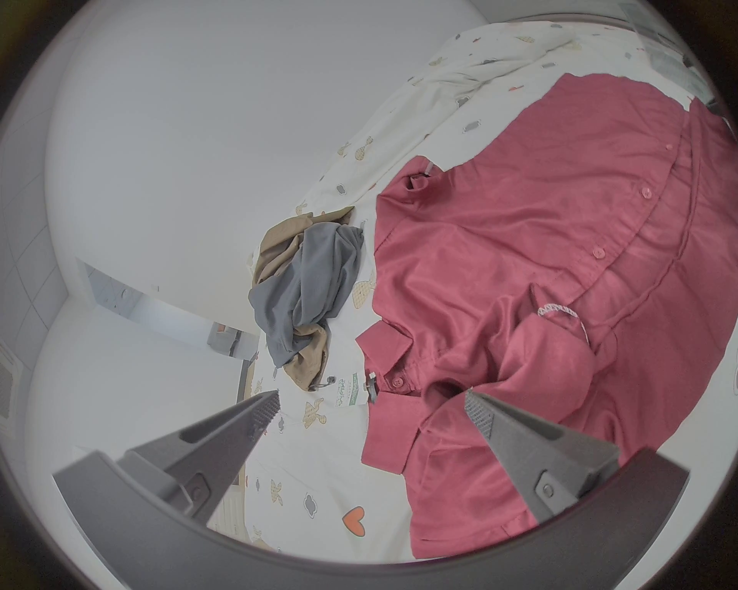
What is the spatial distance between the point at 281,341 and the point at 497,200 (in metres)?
0.42

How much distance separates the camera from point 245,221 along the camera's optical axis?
3.370 feet

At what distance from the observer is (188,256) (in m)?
1.12

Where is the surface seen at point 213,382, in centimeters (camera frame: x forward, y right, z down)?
(226.0, -222.2, 124.5)

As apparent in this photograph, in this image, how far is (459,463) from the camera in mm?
117

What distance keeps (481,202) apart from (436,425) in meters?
0.24

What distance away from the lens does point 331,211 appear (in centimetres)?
69.7

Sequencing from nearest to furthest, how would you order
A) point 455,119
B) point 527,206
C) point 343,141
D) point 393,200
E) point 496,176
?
point 527,206
point 496,176
point 393,200
point 455,119
point 343,141

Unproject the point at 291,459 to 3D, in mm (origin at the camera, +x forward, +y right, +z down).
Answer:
(329, -164, 346)

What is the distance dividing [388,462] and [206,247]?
1541 millimetres

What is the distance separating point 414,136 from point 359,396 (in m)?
0.60

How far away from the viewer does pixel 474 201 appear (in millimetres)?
224

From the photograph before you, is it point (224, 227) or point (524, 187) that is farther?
point (224, 227)

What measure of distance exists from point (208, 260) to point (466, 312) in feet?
5.30

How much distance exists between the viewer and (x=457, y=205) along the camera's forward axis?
0.794 feet

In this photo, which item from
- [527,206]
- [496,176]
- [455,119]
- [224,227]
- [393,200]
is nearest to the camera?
[527,206]

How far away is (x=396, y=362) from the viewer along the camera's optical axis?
198 mm

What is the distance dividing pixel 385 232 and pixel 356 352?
189 millimetres

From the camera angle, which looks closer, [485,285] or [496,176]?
[485,285]

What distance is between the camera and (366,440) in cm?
18.6

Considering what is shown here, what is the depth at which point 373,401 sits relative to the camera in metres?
0.23

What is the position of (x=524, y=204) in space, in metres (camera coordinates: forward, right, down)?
(0.168, 0.166, -0.097)

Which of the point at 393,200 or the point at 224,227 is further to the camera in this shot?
the point at 224,227
